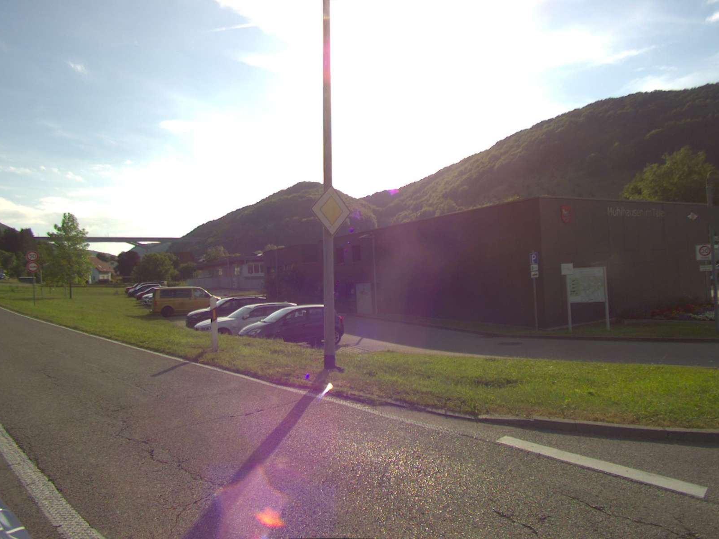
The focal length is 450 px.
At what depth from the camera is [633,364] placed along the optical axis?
33.3ft

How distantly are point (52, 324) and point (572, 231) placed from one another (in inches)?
846

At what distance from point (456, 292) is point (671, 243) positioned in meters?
12.1

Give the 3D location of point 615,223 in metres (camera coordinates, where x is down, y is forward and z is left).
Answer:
(-2.17, 22.74, -12.52)

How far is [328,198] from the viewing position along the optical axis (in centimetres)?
730

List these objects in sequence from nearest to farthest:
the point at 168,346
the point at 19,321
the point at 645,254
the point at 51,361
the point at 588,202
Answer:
1. the point at 51,361
2. the point at 168,346
3. the point at 19,321
4. the point at 588,202
5. the point at 645,254

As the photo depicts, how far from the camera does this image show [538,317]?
2016cm

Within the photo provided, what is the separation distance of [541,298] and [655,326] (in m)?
4.14

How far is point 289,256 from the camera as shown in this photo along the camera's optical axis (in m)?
44.2

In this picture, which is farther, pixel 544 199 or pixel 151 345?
pixel 544 199

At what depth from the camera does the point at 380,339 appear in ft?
59.8

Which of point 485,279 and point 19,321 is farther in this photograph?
point 485,279

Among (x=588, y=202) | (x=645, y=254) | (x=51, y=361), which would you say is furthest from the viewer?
(x=645, y=254)

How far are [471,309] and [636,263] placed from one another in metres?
8.46

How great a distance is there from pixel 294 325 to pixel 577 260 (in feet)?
44.0

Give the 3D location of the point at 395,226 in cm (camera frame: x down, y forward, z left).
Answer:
(-269, 2894, -225)

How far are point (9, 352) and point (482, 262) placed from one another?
19.4m

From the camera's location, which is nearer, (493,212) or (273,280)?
(493,212)

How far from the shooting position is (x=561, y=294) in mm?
20334

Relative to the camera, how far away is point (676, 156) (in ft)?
173

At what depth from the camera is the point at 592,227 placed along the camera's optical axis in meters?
21.7

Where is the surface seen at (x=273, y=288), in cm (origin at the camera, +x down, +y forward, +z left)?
(184, 4358, 847)

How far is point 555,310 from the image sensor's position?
2010cm
